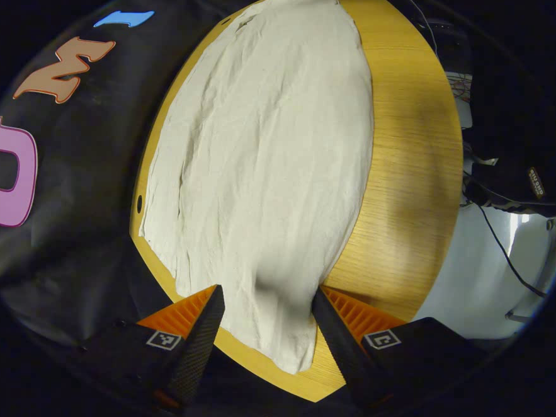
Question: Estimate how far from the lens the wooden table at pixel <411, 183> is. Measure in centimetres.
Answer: 10.4 centimetres.

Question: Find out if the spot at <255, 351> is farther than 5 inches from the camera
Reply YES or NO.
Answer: YES.

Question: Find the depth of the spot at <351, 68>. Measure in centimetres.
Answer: 12.2 centimetres.

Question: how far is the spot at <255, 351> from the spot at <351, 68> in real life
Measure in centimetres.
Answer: 31.8 centimetres.

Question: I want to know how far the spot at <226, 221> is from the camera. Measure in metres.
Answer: 0.198 metres.

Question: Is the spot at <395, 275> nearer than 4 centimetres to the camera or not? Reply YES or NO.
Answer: NO.

